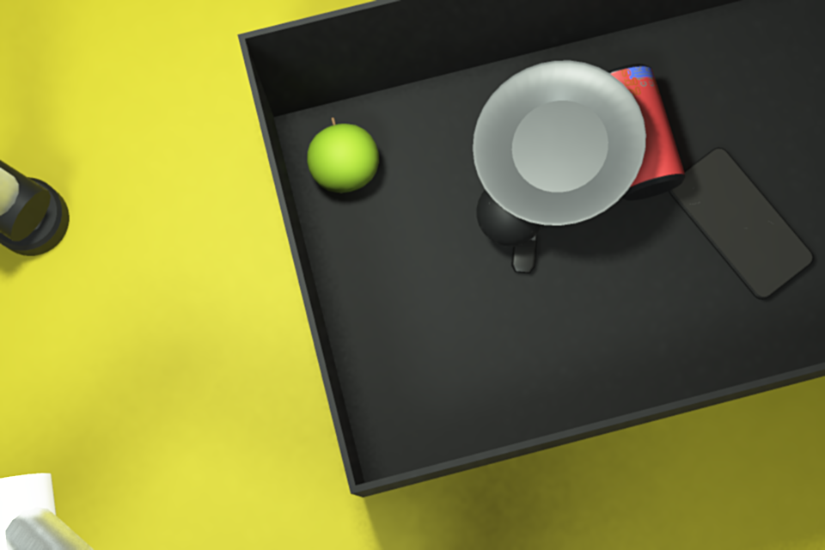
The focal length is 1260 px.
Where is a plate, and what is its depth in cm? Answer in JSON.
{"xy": [559, 143], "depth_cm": 120.9}
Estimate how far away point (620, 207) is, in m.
1.27
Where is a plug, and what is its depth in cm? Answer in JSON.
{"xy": [524, 257], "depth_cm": 125.0}
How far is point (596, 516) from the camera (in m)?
1.22
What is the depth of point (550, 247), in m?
1.26
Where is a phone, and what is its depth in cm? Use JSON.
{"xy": [742, 223], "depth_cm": 125.8}
